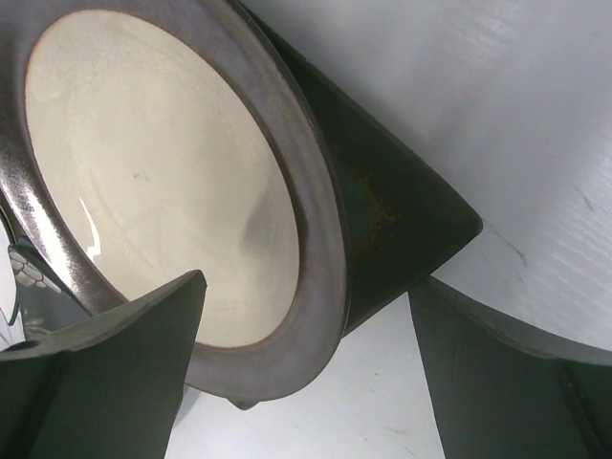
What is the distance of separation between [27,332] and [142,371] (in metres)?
0.407

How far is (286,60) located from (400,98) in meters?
0.040

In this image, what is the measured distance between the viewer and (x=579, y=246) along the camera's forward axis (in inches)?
4.73

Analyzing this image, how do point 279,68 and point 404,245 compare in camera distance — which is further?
point 404,245

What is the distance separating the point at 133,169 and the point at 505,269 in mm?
173

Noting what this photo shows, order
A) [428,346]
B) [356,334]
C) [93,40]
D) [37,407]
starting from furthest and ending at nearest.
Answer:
[356,334], [93,40], [428,346], [37,407]

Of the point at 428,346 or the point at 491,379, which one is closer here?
the point at 491,379

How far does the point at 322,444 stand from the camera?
260 millimetres

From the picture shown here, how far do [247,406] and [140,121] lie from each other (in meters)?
0.183

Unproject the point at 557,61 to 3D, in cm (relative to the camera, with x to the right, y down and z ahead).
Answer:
(6.9, -4.8, 10.2)

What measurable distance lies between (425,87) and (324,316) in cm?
8.9

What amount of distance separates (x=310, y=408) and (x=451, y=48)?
223mm

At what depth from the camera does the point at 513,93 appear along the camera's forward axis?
0.360 feet

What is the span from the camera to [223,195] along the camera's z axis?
16.2 centimetres

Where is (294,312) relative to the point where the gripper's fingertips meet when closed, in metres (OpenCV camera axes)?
(-0.004, 0.016, 0.013)

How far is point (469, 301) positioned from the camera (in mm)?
107

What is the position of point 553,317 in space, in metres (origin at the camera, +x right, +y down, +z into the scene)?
(0.090, 0.031, 0.136)

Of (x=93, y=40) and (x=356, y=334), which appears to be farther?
(x=356, y=334)

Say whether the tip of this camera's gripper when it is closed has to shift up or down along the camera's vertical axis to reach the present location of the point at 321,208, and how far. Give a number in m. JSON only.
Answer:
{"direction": "up", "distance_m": 0.026}

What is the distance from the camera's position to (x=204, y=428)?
360mm

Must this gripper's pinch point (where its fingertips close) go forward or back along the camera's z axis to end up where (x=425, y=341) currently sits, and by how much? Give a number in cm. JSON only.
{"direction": "back", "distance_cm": 2.1}

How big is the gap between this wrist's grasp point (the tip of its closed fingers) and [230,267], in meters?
0.050

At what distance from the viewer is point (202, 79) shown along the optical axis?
13.4cm

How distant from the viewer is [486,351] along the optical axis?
0.276ft

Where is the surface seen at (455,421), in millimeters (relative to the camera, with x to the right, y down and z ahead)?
(41, 52, 102)

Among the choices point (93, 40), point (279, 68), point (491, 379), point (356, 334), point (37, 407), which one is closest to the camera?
point (37, 407)

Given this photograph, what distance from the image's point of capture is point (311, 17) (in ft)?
0.422
